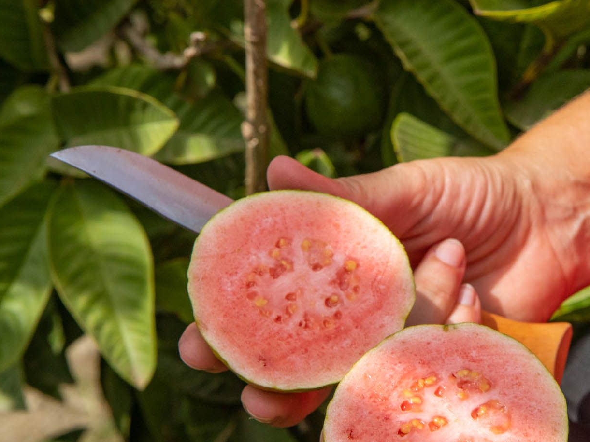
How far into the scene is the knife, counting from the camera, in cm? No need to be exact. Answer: Around 37 cm.
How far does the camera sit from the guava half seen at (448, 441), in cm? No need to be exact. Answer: Around 32 cm.
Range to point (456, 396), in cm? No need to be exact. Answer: Around 33 cm.
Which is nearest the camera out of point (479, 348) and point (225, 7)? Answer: Point (479, 348).
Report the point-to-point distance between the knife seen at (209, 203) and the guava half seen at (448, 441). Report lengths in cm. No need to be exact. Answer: Around 13 cm.
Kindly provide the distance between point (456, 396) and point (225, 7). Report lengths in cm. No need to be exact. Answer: Around 20 cm.
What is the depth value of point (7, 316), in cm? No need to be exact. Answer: Around 41 cm.
